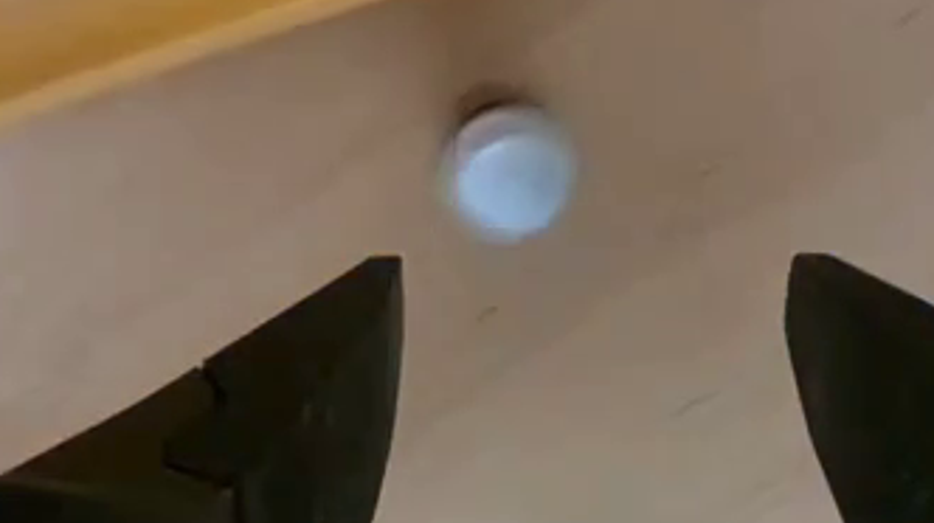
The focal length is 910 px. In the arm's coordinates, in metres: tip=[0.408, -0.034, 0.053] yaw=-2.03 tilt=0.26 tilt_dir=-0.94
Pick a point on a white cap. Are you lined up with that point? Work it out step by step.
White cap: pixel (510, 158)
Spot straight below the gripper: (505, 208)
Gap right in the image ≈ -0.004 m
Gap up in the image ≈ 0.013 m
Image right, in the arm's axes = (cos(yaw), sin(yaw)) = (cos(-2.03), sin(-2.03)) = (-0.443, -0.896)
Image up, in the arm's axes = (-sin(yaw), cos(yaw)) = (0.896, -0.443)
Move = gap right × image right + gap up × image up = -0.004 × (-0.443, -0.896) + 0.013 × (0.896, -0.443) = (0.013, -0.002) m
Goal = tip + move = (0.408, -0.034) + (0.013, -0.002) = (0.421, -0.036) m
Distance to move = √(0.013² + (-0.002)²) = 0.013 m
Lined up (within 0.02 m)? 0.013 < 0.02, so yes
